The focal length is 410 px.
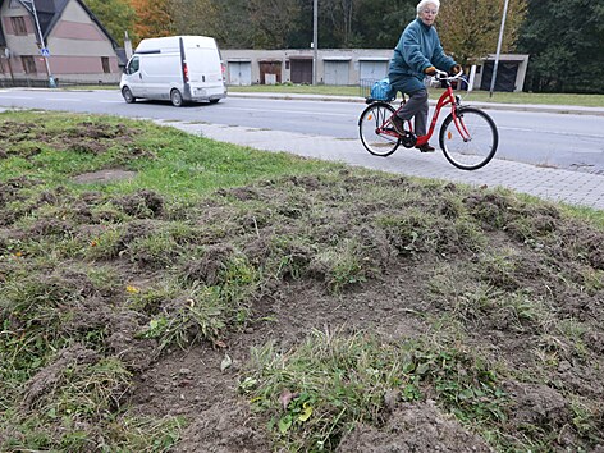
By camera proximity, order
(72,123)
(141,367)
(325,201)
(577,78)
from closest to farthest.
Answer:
(141,367) → (325,201) → (72,123) → (577,78)

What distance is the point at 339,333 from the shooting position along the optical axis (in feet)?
7.26

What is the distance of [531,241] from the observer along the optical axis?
3209 mm

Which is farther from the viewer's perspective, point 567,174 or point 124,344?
point 567,174

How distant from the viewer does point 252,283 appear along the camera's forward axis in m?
2.66

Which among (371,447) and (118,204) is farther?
(118,204)

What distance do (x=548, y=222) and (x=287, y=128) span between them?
8209mm

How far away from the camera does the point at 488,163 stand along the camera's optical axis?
625 cm

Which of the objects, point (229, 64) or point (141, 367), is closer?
point (141, 367)

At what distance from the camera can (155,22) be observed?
55005mm

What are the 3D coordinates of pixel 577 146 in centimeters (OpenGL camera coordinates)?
(559, 162, -834)

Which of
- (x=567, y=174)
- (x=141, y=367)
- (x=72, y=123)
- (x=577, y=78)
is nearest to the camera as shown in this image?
(x=141, y=367)

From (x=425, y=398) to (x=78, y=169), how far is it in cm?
554

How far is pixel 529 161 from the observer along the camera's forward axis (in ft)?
22.8

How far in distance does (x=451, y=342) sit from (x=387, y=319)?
0.39 m

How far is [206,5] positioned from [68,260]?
165 feet

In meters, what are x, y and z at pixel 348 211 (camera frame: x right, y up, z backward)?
(0.42, 0.13, -3.73)

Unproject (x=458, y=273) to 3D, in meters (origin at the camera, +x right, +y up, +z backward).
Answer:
(1.05, -0.31, -2.77)

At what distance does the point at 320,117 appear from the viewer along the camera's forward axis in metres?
13.3

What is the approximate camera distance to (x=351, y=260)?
283cm

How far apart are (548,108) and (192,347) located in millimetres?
16654

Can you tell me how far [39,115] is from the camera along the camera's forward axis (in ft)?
36.1

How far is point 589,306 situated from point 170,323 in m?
2.36
